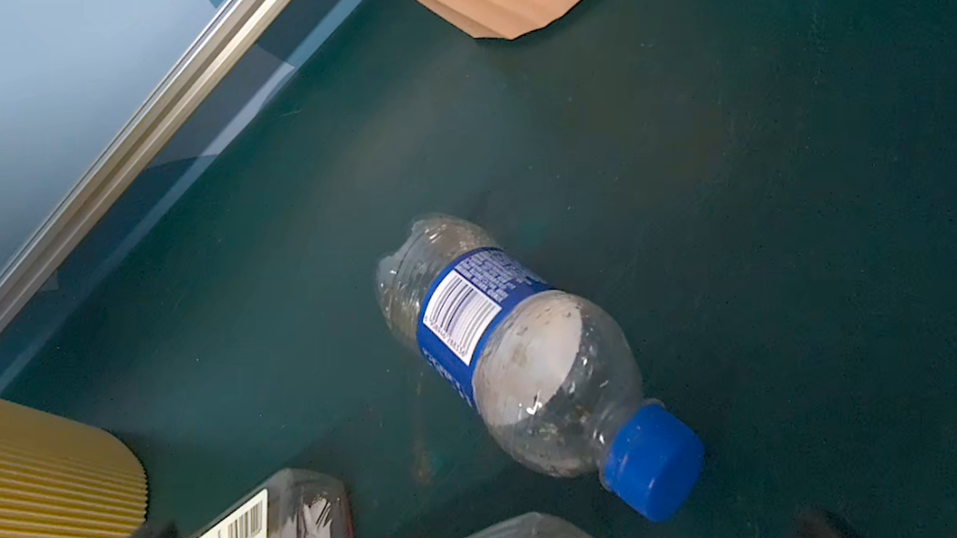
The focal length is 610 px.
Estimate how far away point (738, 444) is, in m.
0.215
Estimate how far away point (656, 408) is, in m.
0.202
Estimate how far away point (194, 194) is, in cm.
62.0
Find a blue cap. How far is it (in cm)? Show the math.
Pixel: (651, 469)
Edges: (626, 501), (683, 424)
Size in pixels = √((683 − 626)² + (501 − 424)²) = 96 px
Actual size ≈ 2.9 cm
Distance from the camera = focal length × actual size / size in pixels = 610 × 2.9 / 96 = 18.4 cm
